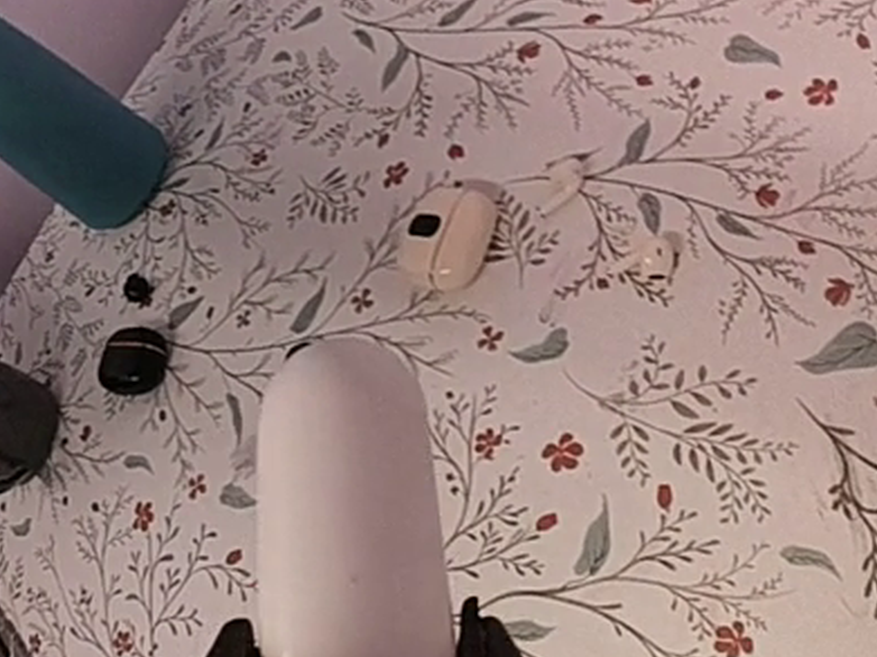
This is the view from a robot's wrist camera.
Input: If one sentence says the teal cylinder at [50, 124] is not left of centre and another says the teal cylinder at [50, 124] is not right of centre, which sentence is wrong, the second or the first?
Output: The first.
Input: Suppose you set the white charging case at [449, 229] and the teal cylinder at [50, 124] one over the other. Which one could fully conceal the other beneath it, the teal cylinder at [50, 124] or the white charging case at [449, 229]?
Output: The teal cylinder.
